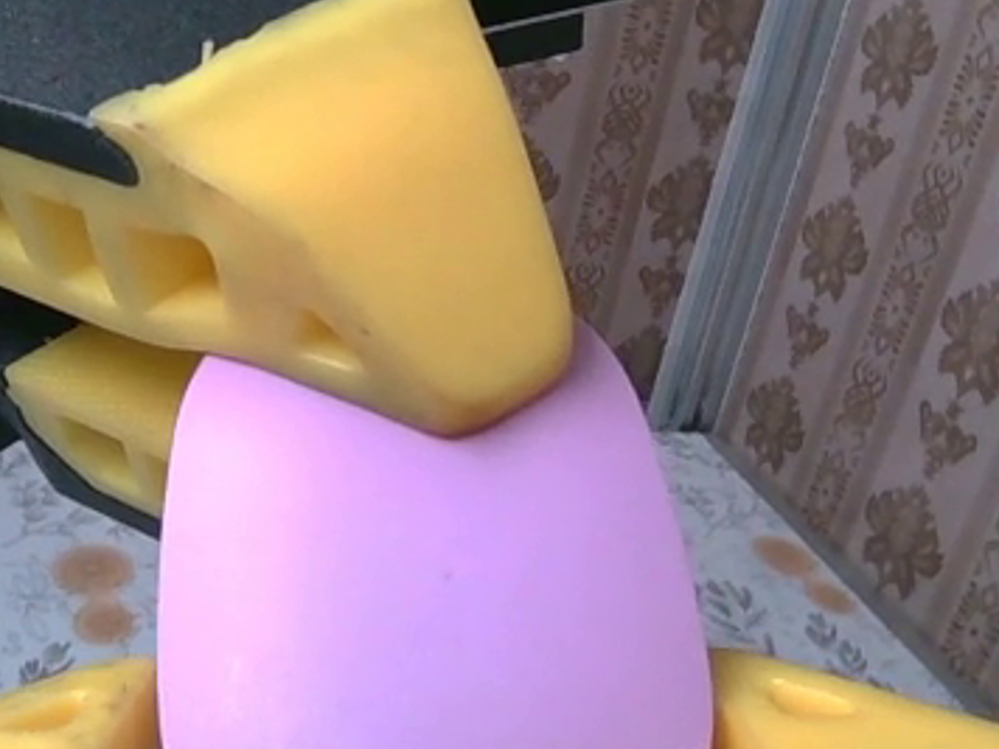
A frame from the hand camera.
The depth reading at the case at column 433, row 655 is 0.076 metres.
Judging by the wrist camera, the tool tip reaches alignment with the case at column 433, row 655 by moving up.
